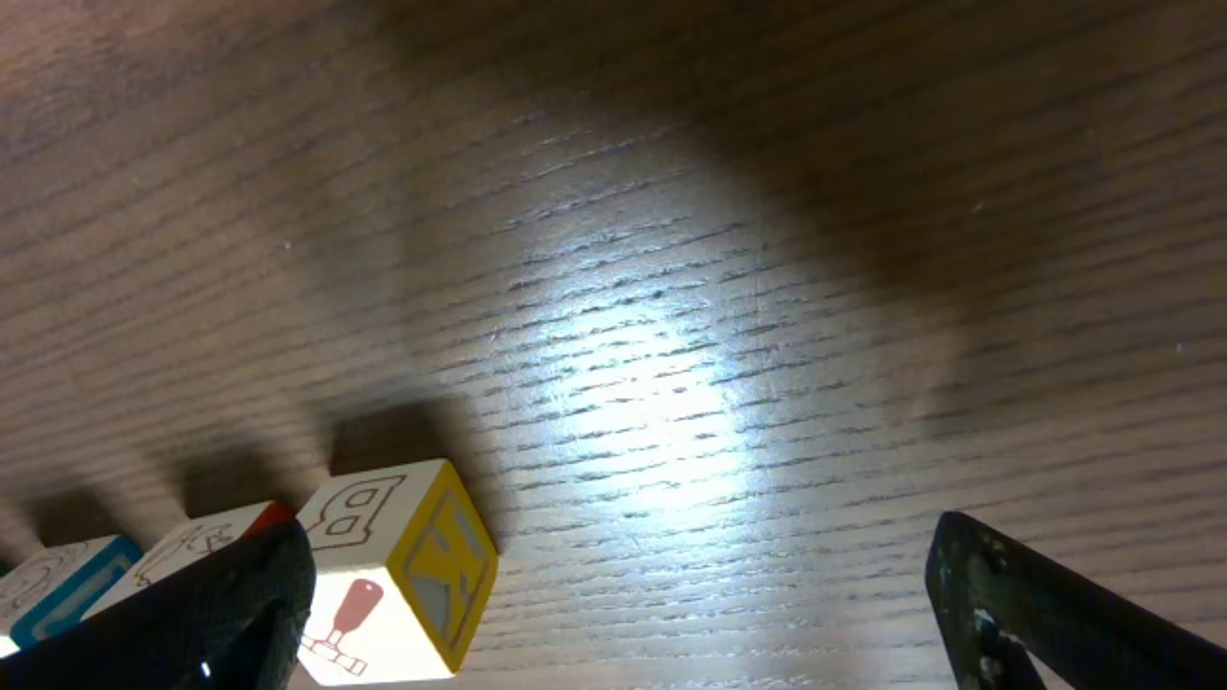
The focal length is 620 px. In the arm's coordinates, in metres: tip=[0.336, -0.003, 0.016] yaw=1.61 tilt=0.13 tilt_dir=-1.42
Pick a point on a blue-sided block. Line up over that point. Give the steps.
Blue-sided block: pixel (58, 583)
Going straight down, the gripper lands at: (626, 460)
Error right in the picture ≈ -0.129 m
Error up in the picture ≈ -0.039 m
Picture right, in the arm's axes = (cos(yaw), sin(yaw)) = (cos(1.61), sin(1.61)) = (-0.039, 0.999)
Picture up, in the arm's axes = (-sin(yaw), cos(yaw)) = (-0.999, -0.039)
Move = error right × picture right + error up × picture up = -0.129 × (-0.039, 0.999) + (-0.039) × (-0.999, -0.039) = (0.044, -0.127) m
Goal = tip + move = (0.336, -0.003) + (0.044, -0.127) = (0.380, -0.130) m
Length of the move = √(0.044² + (-0.127)²) = 0.134 m
Lined up before moving (within 0.02 m)? 0.134 ≥ 0.02, so no
